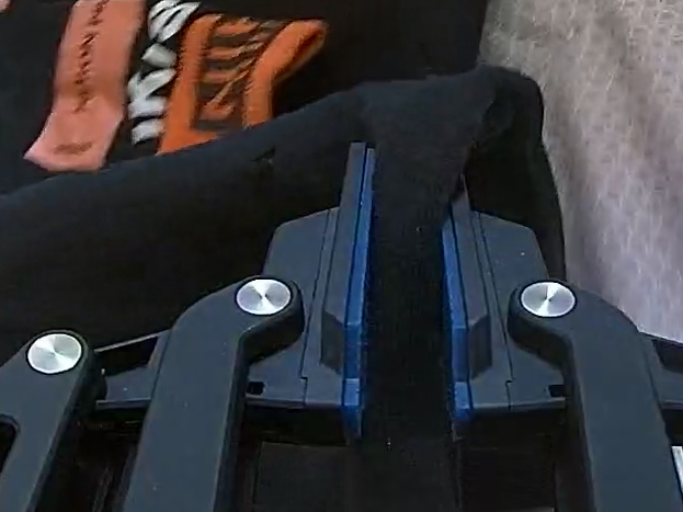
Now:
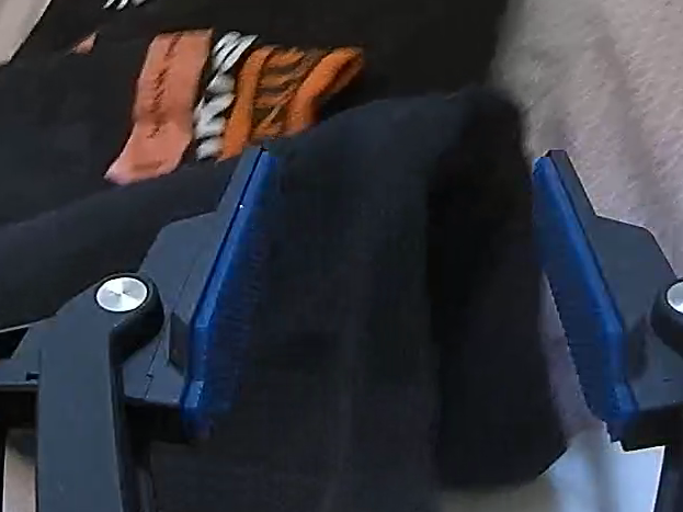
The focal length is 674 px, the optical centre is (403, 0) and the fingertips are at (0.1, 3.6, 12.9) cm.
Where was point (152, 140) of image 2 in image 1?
[78, 118]
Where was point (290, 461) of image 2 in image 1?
[276, 502]
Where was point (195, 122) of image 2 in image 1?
[129, 98]
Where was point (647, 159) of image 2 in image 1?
[666, 150]
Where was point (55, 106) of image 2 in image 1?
out of view
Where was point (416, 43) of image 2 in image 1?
[384, 14]
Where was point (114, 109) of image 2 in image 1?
[36, 80]
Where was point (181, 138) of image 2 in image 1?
[112, 117]
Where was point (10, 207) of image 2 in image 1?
out of view
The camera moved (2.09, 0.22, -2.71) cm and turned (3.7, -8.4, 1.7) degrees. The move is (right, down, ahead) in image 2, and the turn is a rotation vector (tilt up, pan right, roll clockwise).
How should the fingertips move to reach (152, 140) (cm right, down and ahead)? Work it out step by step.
In image 1: (78, 118)
Lens distortion: too large to triangulate
Estimated depth ≈ 26.2 cm
Right of the camera ≈ -10.4 cm
Down from the camera ≈ 5.8 cm
Offset = (right, down, depth) − fingertips = (-10.4, 5.8, 26.2) − (0.1, 3.6, 12.9) = (-10.5, 2.2, 13.3) cm
Between the fingers? no
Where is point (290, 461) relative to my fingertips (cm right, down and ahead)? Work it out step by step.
In image 1: (276, 502)
Lens distortion: too large to triangulate
Estimated depth ≈ 13.7 cm
Right of the camera ≈ -2.8 cm
Down from the camera ≈ 11.5 cm
Offset = (right, down, depth) − fingertips = (-2.8, 11.5, 13.7) − (0.1, 3.6, 12.9) = (-2.9, 7.9, 0.8) cm
Between the fingers? no
